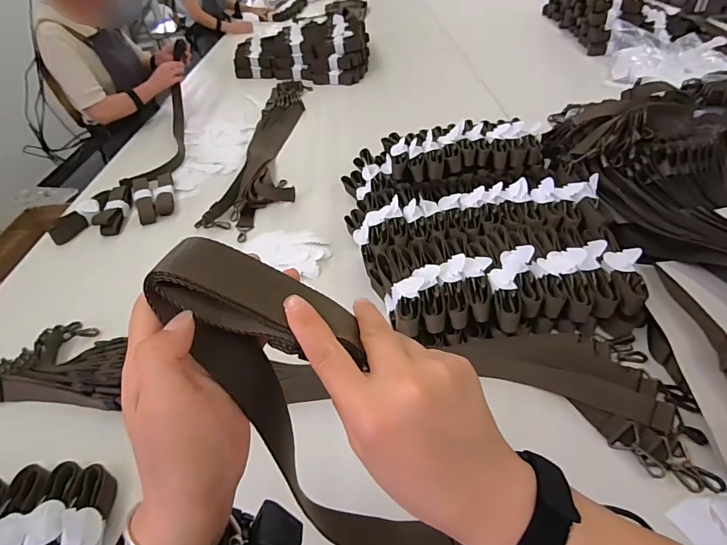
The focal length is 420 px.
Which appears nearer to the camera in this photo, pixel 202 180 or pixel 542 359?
pixel 542 359

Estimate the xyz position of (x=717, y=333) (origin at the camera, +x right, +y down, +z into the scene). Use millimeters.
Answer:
(483, 83, 574)

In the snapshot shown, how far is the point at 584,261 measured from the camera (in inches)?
26.28

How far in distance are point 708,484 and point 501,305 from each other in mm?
315

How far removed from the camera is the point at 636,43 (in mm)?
1582

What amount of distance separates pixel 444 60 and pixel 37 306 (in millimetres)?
1742

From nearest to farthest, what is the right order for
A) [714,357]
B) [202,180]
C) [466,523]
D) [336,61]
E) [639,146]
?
[466,523], [714,357], [639,146], [202,180], [336,61]

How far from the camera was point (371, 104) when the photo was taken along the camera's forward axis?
1540mm

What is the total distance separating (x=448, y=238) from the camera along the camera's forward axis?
780 millimetres

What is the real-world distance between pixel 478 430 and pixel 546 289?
0.494m

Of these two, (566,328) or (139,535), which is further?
(566,328)

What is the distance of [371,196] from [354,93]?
0.911 metres

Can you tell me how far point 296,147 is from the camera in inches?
51.21

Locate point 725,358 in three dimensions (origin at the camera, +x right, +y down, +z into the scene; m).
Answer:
(0.482, 0.114, 0.561)

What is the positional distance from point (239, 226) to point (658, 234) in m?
0.857

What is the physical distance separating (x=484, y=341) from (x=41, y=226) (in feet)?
4.468

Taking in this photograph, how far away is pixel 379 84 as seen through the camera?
5.598 ft

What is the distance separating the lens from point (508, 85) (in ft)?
5.481

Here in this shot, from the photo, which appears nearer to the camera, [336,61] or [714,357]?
[714,357]

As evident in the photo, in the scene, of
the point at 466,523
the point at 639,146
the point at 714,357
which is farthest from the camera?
the point at 639,146

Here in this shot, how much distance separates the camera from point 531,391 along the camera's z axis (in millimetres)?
639

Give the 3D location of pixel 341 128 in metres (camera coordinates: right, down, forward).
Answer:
(-0.072, -0.482, 1.404)

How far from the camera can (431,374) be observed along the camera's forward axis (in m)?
0.214
